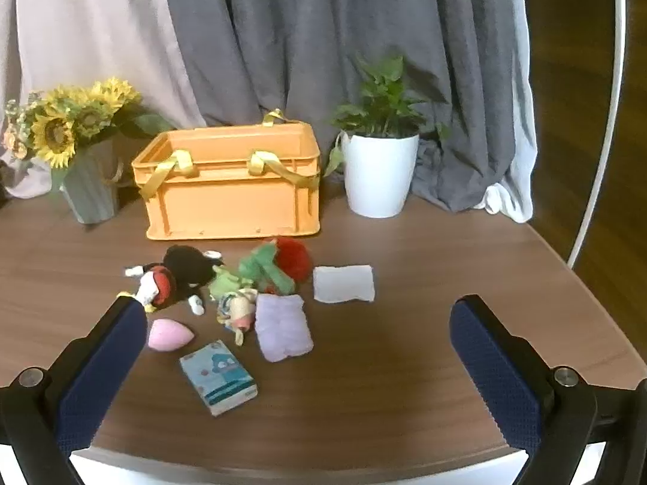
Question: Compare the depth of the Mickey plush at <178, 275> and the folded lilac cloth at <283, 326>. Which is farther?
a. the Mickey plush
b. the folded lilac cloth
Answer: a

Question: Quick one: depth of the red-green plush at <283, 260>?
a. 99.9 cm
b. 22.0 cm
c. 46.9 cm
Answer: c

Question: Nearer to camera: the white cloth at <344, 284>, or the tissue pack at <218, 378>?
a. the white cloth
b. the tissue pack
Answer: b

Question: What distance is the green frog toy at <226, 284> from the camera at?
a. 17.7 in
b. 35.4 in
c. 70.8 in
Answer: a

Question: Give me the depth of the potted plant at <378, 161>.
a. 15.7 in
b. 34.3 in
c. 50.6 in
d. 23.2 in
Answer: d

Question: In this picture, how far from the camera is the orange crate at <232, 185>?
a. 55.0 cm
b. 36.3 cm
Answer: a

